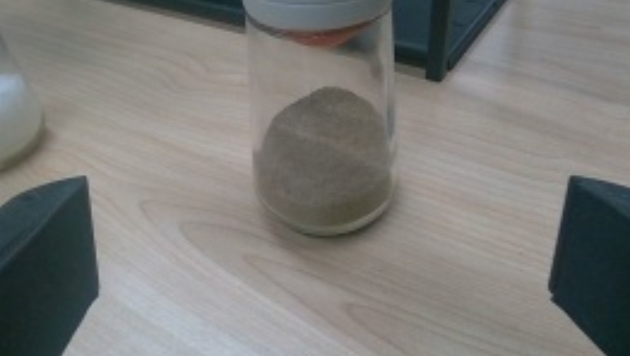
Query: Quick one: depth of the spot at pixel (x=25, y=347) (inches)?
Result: 2.7 inches.
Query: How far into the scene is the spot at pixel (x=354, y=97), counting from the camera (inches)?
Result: 7.7 inches.
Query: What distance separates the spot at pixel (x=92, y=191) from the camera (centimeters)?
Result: 27.6 centimeters.
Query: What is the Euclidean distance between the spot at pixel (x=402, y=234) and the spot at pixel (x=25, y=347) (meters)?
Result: 0.192 meters.
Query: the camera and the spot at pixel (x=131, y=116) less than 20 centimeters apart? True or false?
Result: False.
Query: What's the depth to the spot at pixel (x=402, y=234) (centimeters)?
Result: 24.4 centimeters.
